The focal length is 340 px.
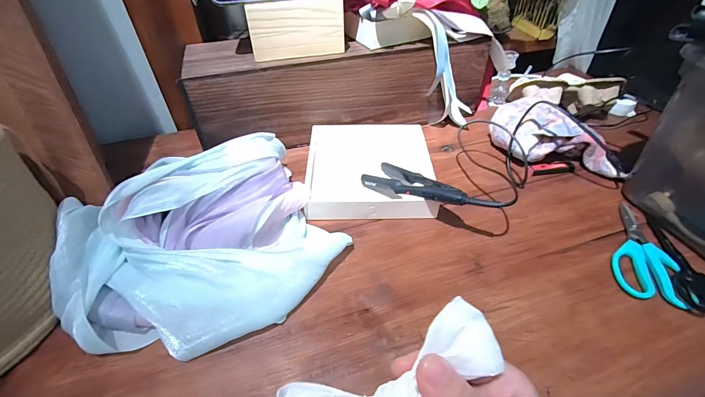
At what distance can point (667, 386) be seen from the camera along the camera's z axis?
0.35 m

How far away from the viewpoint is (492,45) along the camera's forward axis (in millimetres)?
681

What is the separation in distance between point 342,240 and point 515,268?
23.4cm

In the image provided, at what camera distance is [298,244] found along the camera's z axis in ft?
1.52

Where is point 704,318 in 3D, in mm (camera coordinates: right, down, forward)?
(417, 142, 398)

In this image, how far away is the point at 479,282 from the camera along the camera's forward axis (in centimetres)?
44.3

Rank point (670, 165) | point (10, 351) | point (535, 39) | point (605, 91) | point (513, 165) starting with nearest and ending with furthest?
1. point (10, 351)
2. point (670, 165)
3. point (513, 165)
4. point (605, 91)
5. point (535, 39)

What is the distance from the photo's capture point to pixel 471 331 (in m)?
0.18

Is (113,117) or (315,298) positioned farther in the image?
(113,117)

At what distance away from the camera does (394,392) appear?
164 millimetres

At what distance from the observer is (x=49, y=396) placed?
0.35m

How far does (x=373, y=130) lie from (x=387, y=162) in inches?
4.30

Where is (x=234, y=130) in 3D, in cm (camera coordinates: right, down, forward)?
(-21.1, -12.2, 60.1)

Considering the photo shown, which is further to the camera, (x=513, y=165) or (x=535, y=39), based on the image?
(x=535, y=39)

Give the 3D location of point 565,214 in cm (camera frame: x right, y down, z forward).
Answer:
(32.8, 2.4, 51.8)

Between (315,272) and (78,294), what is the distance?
0.26m

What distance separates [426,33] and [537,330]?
19.49 inches

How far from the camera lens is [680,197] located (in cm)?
48.3

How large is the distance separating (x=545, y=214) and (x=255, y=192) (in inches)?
17.11

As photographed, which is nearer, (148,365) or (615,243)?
(148,365)

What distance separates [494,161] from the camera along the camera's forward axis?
628 millimetres

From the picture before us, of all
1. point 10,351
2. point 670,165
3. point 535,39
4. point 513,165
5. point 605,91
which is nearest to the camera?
point 10,351

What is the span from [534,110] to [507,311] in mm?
362
